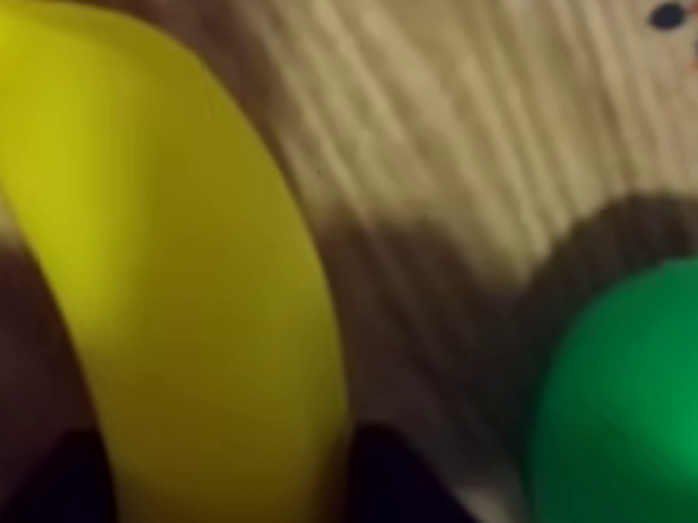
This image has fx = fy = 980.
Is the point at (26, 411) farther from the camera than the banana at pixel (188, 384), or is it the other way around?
the point at (26, 411)
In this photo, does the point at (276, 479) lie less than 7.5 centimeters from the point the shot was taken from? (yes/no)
no
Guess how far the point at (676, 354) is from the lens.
approximately 12.6 centimeters
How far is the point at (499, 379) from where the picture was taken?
approximately 16.7 centimeters
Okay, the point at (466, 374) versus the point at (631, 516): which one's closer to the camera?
the point at (631, 516)
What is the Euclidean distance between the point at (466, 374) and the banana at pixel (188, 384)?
approximately 6.2 centimeters
